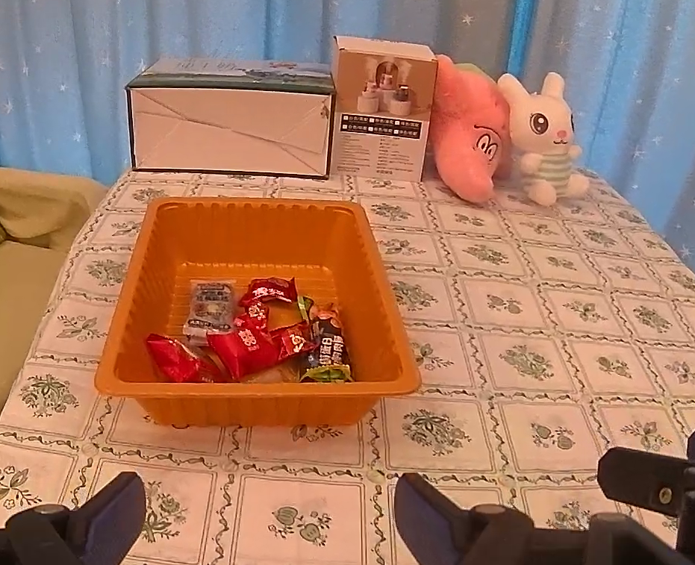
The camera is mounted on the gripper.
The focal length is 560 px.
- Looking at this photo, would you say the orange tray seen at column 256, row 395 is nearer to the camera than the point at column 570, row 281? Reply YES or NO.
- YES.
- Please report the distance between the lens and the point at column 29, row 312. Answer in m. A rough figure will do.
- About 0.97 meters from the camera.
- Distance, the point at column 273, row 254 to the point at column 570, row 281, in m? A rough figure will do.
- They're about 0.35 meters apart.
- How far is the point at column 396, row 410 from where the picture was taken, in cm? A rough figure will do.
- Estimated at 43 centimeters.
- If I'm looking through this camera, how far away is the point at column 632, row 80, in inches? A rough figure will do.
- Its depth is about 36 inches.
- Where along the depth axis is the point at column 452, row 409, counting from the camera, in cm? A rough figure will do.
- That's 44 centimeters.
